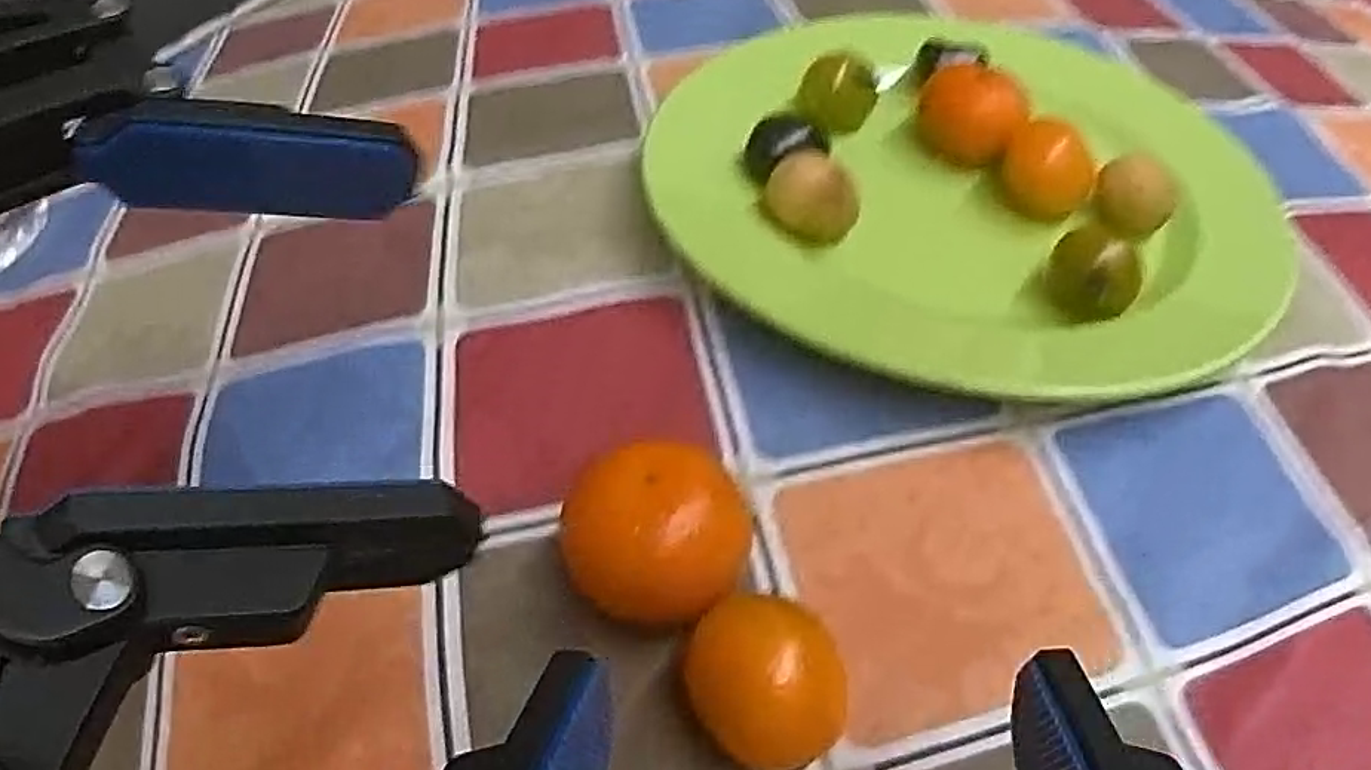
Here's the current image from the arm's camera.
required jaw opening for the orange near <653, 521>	0.039 metres
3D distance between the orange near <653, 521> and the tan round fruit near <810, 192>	0.124 metres
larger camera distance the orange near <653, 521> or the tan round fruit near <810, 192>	the tan round fruit
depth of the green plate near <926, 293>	0.264 metres
